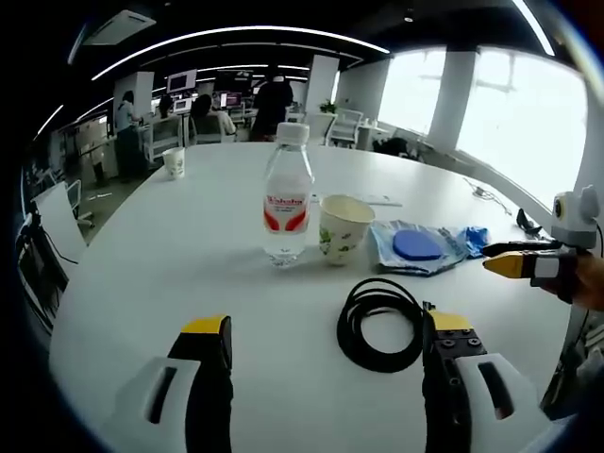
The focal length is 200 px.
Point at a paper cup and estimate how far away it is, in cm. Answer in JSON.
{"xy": [336, 231], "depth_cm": 24.3}
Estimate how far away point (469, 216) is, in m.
0.545
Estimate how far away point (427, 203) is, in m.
0.546
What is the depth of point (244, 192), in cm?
41.7
